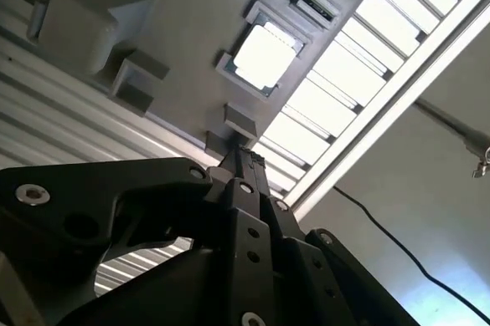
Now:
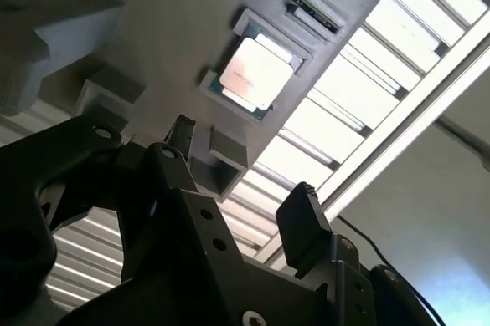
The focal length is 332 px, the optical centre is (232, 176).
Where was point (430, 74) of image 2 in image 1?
[412, 58]
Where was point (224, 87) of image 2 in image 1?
[237, 67]
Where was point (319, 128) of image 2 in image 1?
[317, 105]
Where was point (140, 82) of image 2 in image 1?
[165, 64]
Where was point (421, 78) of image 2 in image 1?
[404, 61]
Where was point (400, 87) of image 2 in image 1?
[387, 69]
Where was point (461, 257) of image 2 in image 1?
[457, 250]
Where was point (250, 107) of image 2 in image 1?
[258, 85]
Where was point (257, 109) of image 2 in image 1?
[265, 87]
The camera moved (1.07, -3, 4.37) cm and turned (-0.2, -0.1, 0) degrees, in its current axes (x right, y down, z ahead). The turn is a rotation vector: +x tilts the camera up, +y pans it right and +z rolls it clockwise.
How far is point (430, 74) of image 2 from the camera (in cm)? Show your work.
In image 1: (412, 58)
Lens distortion: small
Without the rotation = (412, 58) rotated by (0.2, 0.1, 0) degrees = (413, 57)
Parallax in x = 413 − 430 = -17 px
Pixels from centre = 413 − 232 = 181 px
Depth = (focal length × move right − pixels from centre × move ahead) / parallax = (332 × 1.07 − 181 × 4.37) / (-17) = (355.24 − 790.97) / (-17) = -435.73 / (-17) = 25.6 cm
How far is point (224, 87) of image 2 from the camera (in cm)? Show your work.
In image 1: (237, 67)
Lens distortion: small
Without the rotation = (237, 67) rotated by (0.2, 0.1, 0) degrees = (238, 66)
Parallax in y = 66 − 87 = -21 px
Pixels from centre = 66 − 176 = -110 px
Depth = (focal length × move down − pixels from centre × move ahead) / parallax = (332 × (-3) − (-110) × 4.37) / (-21) = (-996 − (-480.7)) / (-21) = -515.3 / (-21) = 24.5 cm
